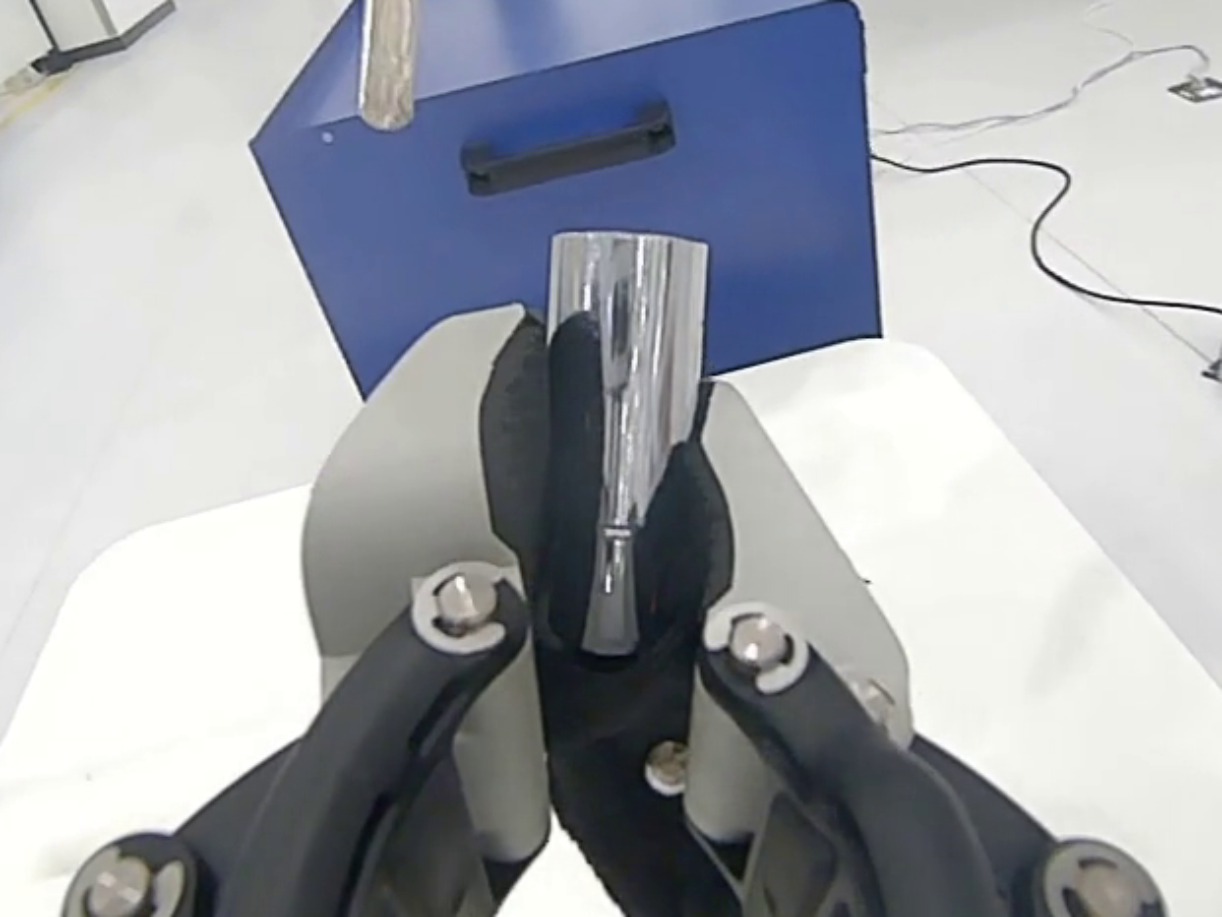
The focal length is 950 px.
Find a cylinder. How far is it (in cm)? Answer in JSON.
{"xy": [620, 294], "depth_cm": 12.1}
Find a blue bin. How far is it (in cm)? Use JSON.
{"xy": [664, 77], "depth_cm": 60.8}
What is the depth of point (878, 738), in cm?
8.2
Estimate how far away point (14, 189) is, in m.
3.82
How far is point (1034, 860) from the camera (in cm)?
7.5
